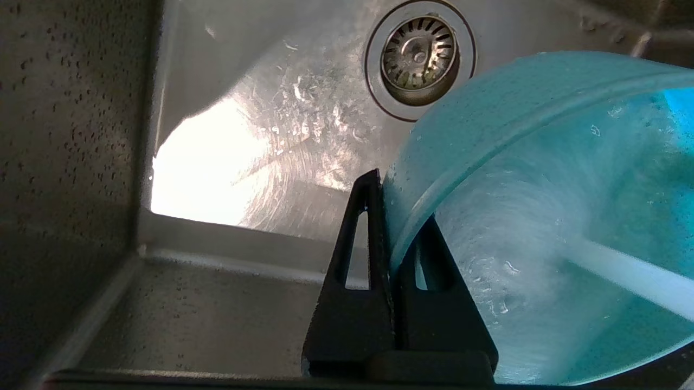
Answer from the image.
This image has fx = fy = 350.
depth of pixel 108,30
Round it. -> 0.23m
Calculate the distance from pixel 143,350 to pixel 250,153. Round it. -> 0.19m
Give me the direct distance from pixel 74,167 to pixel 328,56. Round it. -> 0.22m
